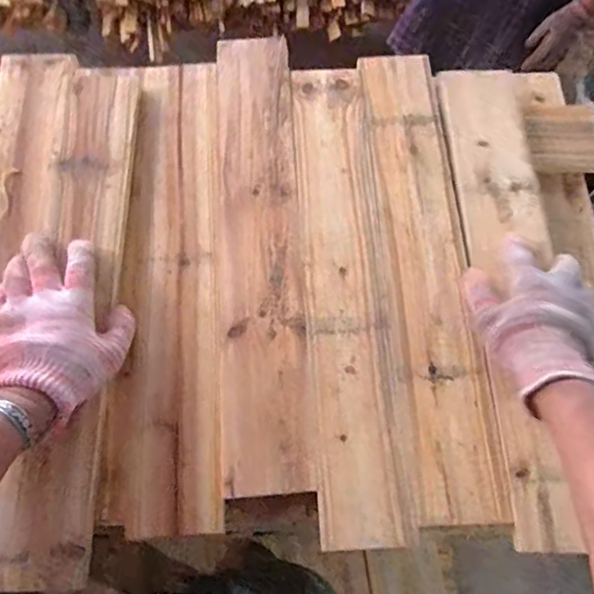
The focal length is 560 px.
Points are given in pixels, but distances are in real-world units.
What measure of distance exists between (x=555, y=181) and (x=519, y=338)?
0.256 meters

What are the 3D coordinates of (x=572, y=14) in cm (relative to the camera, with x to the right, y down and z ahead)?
(65.1, -66.9, 131.6)

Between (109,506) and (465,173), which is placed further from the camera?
(465,173)

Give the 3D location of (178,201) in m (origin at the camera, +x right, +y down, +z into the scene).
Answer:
(-0.125, -0.100, 0.588)

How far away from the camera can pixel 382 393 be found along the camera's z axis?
20.18 inches

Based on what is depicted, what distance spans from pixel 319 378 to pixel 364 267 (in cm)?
12.2

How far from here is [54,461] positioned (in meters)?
0.477

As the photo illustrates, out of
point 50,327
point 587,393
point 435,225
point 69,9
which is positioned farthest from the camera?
point 69,9

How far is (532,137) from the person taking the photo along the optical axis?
0.645 m

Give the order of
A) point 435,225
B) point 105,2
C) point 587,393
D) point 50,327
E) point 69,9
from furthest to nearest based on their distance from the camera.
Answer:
point 69,9 → point 105,2 → point 435,225 → point 50,327 → point 587,393

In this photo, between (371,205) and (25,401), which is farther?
(371,205)

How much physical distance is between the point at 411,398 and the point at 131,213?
33.7 centimetres

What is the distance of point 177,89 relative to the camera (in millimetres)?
646

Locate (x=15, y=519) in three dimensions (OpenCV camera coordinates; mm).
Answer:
(-231, 182, 460)

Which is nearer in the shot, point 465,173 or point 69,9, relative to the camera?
point 465,173

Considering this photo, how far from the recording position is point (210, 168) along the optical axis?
607mm

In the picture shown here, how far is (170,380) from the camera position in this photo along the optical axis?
515mm

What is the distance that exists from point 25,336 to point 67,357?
4.3 centimetres

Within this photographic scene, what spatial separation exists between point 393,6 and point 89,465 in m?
2.192

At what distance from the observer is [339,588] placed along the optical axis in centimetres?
127.0

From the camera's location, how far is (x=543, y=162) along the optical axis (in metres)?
0.638

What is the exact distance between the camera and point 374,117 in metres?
0.629

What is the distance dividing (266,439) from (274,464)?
0.073 ft
